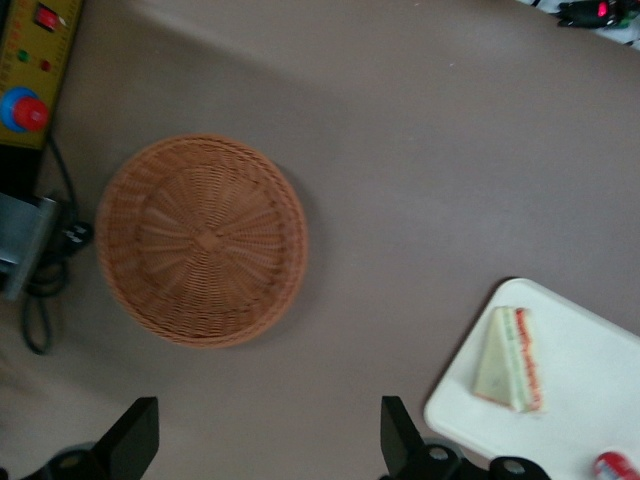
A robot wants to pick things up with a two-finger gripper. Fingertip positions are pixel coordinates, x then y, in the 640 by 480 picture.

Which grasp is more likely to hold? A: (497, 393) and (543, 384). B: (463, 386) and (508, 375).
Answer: A

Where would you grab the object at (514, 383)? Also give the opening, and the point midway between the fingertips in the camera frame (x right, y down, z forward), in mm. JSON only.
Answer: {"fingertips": [[490, 379], [551, 392]], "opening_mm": 82, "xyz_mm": [261, 186, 508]}

